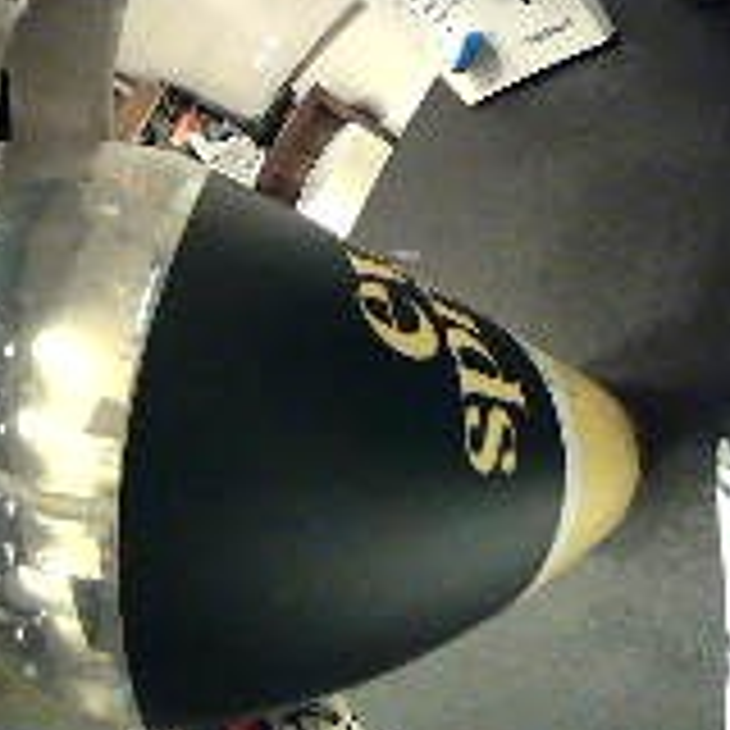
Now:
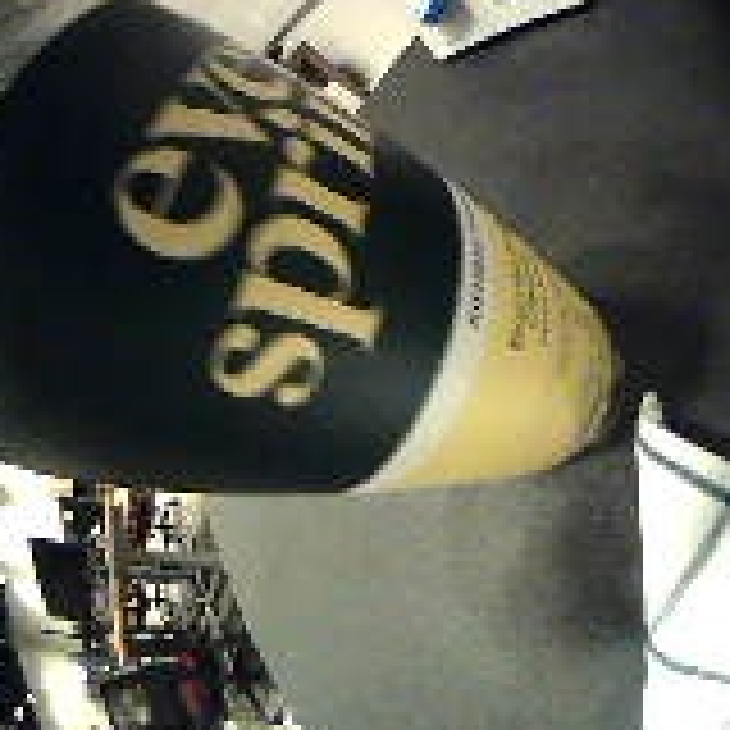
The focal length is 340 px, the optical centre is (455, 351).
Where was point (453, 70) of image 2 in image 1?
[485, 115]
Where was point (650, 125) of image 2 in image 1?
[691, 167]
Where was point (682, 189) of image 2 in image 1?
[729, 233]
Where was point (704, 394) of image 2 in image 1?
out of view
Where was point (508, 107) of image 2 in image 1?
[547, 153]
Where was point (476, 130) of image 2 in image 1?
[519, 178]
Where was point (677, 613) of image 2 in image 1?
out of view
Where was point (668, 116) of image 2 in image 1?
[706, 156]
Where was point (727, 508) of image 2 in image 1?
out of view
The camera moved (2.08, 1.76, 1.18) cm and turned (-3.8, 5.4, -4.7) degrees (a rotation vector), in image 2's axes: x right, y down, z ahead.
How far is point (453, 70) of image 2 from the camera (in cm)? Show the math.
Match in image 1: (485, 115)
Lens distortion: too large to triangulate
Depth by eye ~ 26.0 cm
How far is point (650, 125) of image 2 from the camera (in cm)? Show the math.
Match in image 1: (691, 167)
Lens distortion: too large to triangulate
Depth by eye ~ 13.9 cm
